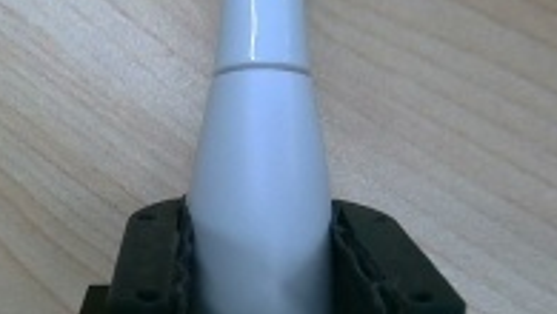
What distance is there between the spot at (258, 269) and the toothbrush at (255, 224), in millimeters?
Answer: 6 mm.
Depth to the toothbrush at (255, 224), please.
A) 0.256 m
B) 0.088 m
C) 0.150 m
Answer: B) 0.088 m
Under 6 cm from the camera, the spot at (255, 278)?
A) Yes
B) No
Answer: B) No
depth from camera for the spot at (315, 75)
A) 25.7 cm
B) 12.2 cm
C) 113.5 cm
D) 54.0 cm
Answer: B) 12.2 cm
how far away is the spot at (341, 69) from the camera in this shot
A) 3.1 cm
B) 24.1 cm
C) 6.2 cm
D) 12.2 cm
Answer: D) 12.2 cm
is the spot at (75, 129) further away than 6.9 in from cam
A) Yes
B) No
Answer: B) No
